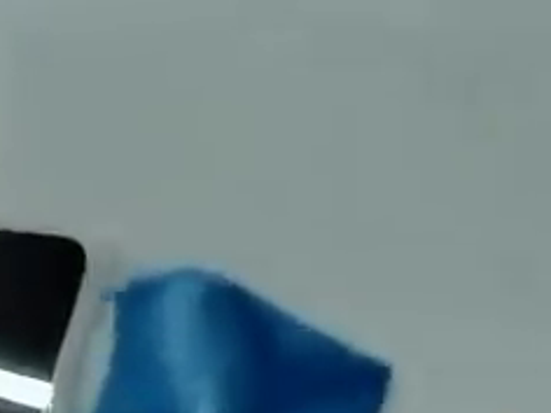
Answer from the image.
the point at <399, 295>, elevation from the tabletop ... 0 cm
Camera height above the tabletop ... 15 cm
